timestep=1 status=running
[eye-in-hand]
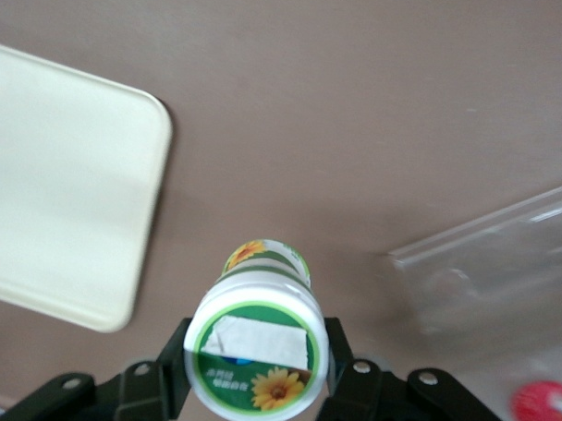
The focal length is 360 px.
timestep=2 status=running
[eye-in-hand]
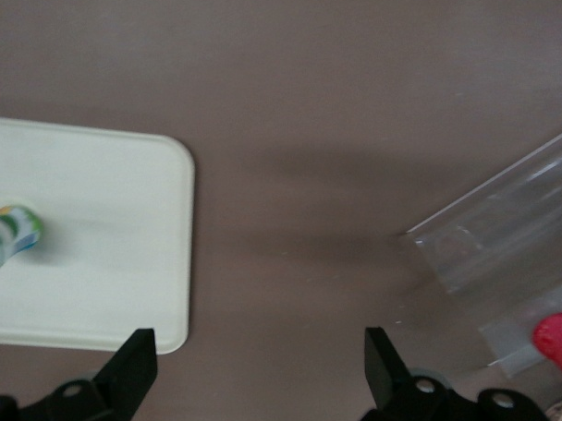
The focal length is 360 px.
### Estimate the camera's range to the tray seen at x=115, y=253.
roughly 40.9 centimetres

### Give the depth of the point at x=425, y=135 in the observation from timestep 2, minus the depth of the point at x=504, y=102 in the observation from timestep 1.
5.4 centimetres

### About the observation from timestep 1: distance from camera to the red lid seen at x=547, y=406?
roughly 26.4 centimetres

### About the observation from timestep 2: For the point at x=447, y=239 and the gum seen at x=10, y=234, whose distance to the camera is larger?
the point at x=447, y=239

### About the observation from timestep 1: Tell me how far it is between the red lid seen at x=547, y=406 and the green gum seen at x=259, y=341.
roughly 26.9 centimetres

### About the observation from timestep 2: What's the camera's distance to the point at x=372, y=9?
roughly 33.8 centimetres

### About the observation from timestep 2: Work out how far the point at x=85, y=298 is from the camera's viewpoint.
roughly 42.6 centimetres

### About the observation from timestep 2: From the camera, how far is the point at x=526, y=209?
roughly 40.5 centimetres

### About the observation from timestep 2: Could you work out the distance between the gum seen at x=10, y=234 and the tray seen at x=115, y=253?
roughly 10.0 centimetres

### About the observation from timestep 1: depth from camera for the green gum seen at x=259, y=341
roughly 12.5 centimetres

